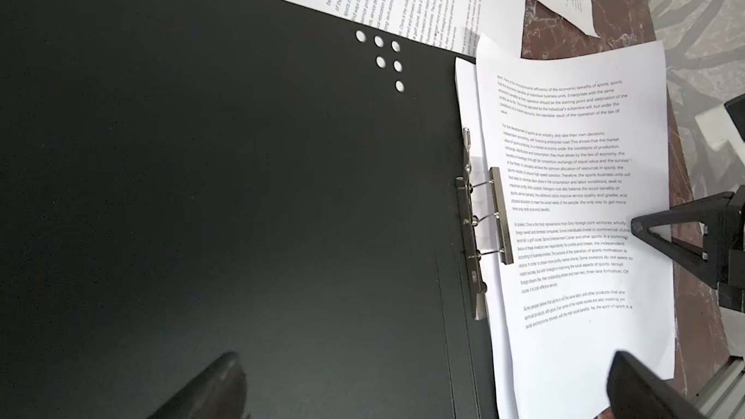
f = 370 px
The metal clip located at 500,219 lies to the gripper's right.
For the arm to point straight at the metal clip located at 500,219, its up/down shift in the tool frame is 3 in down.
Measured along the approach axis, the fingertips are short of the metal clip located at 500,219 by 6 in.
